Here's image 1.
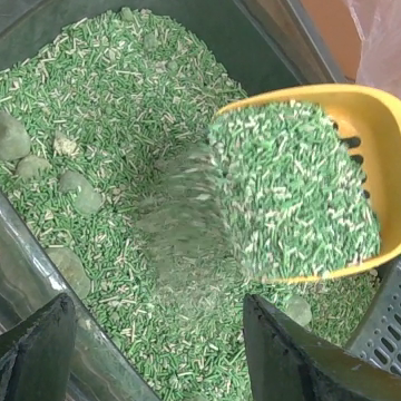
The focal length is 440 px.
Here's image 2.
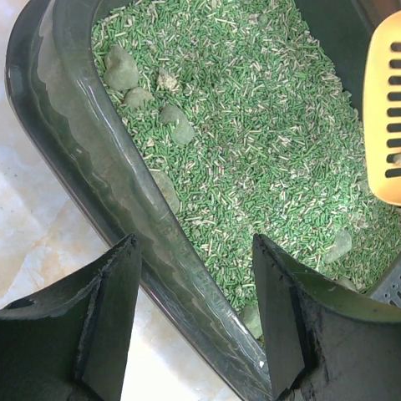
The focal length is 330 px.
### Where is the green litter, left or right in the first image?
Left

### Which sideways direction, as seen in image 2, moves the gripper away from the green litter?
Left

